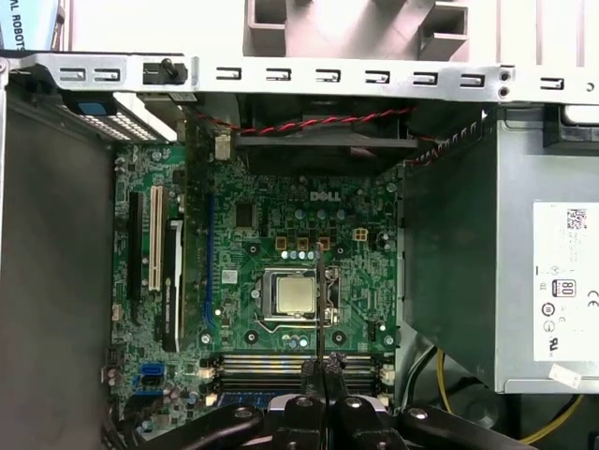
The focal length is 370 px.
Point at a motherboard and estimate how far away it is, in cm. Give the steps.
Pixel: (221, 244)
Endpoints: (113, 280), (396, 295)
Apparent span = sqrt((396 - 113)^2 + (295 - 280)^2) = 283 px
Actual span: about 24.3 cm
Depth = focal length * actual span / apparent span = 370 * 24.3 / 283 = 31.8 cm
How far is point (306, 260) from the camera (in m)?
0.320
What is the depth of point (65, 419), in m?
0.255
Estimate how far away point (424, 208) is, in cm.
28.2
